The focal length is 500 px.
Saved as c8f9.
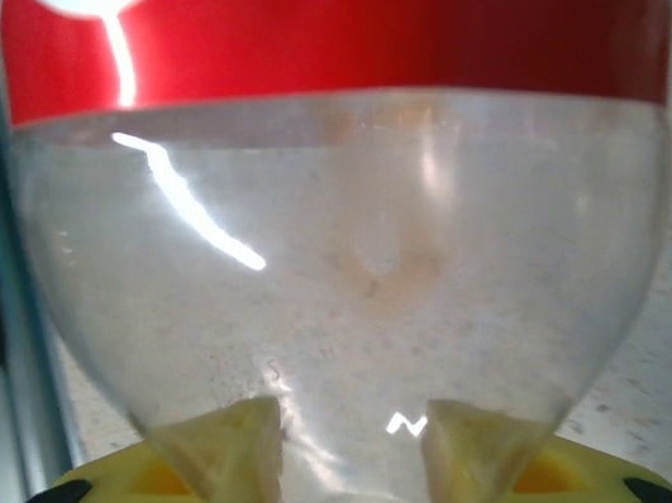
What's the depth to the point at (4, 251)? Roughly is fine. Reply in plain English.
36 centimeters or so.
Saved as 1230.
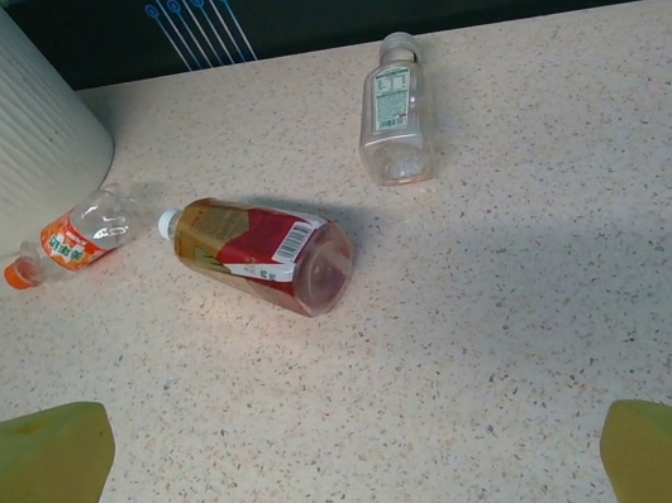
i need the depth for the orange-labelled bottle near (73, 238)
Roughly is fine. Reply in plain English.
The orange-labelled bottle near (73, 238) sits about 48 centimeters away.
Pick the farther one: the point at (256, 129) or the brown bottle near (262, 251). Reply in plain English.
The farther one is the point at (256, 129).
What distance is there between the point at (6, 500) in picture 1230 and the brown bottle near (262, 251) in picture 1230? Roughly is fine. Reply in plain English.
Estimated: 29 centimeters.
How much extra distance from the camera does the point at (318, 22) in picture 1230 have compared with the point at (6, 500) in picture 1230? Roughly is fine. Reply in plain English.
51 centimeters farther.
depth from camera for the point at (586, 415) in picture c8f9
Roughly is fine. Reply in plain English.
Close to 18 centimeters.
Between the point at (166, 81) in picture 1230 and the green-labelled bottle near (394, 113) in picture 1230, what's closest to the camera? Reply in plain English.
The nearer one is the green-labelled bottle near (394, 113) in picture 1230.
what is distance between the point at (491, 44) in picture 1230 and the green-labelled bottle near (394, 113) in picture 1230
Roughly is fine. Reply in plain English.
Close to 17 centimeters.
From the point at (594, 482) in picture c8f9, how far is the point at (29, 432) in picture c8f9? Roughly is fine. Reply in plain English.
About 32 centimeters apart.
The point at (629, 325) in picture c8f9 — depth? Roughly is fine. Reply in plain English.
Somewhere near 19 centimeters.
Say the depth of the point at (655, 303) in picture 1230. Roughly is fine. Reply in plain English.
Around 30 centimeters.
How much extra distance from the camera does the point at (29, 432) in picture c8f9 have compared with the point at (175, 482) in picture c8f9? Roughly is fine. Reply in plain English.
My estimate is 23 centimeters.
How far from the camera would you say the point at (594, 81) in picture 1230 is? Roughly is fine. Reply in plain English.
It's about 42 centimeters away.
